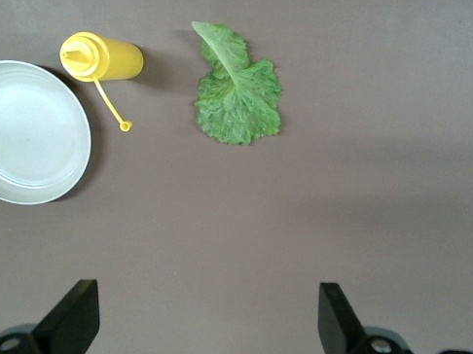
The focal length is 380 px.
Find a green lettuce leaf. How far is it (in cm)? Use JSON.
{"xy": [237, 93], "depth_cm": 48.6}
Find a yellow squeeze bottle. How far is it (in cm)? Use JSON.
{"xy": [103, 58], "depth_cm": 36.8}
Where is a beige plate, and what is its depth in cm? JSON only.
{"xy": [18, 131], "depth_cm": 52.2}
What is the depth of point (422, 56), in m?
0.489
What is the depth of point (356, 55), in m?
0.491
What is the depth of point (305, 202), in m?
0.538
